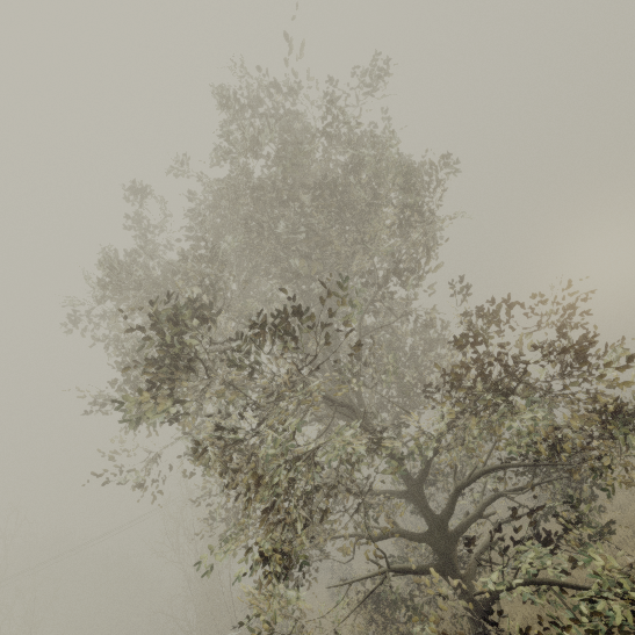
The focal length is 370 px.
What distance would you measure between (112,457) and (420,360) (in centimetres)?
972

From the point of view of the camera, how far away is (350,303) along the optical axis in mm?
5112

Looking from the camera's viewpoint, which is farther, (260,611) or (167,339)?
(260,611)

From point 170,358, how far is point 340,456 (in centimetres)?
384

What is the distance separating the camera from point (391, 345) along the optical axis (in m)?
11.9

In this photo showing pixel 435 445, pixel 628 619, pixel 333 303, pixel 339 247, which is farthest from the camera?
pixel 333 303

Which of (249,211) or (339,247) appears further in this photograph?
(249,211)

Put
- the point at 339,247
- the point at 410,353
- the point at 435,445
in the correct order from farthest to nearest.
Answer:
the point at 410,353
the point at 339,247
the point at 435,445

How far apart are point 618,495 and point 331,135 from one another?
1759cm

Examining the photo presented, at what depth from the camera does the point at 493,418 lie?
7.04m

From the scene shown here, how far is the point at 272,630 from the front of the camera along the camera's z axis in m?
5.71

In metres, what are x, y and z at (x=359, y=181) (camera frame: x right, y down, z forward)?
(0.97, -3.17, 8.81)

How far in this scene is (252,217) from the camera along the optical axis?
8.75 metres

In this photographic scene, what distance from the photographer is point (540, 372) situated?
5.83 meters

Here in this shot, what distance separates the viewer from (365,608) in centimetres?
1130

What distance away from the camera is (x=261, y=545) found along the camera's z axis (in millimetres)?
4795

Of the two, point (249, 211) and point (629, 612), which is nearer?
point (629, 612)

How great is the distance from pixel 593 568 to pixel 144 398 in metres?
15.3
